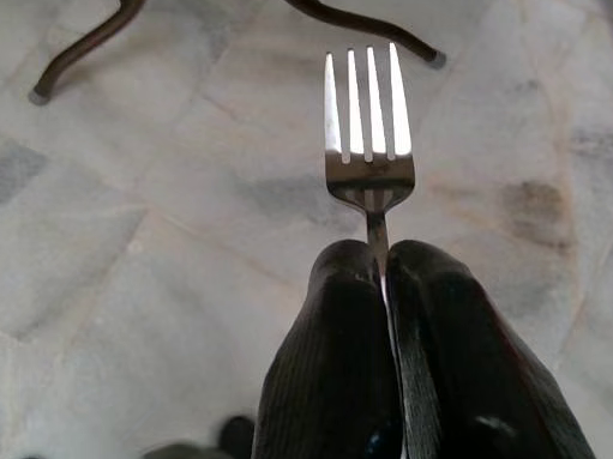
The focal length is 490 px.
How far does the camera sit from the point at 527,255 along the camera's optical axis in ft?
2.307

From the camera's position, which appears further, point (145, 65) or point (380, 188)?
point (145, 65)

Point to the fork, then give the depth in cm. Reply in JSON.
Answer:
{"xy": [371, 175], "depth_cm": 12.0}

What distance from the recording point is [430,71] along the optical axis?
796 millimetres

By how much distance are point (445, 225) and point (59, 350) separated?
0.574 metres

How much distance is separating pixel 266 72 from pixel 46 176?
0.381 m

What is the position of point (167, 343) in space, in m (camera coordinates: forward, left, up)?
(0.662, 0.192, -0.156)

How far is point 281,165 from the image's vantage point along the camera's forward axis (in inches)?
28.83

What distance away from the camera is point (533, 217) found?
2.355 ft

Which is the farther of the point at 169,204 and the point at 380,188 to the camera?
the point at 169,204

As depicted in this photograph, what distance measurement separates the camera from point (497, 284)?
693mm

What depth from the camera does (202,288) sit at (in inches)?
26.85

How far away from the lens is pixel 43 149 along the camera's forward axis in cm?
74.9

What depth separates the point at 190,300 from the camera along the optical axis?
677 mm

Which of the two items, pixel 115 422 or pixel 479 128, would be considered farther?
pixel 479 128

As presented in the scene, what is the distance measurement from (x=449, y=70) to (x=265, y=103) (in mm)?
311

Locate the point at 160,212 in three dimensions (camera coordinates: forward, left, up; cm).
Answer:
(71.3, 21.8, 2.6)

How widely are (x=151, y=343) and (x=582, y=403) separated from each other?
59.6 cm
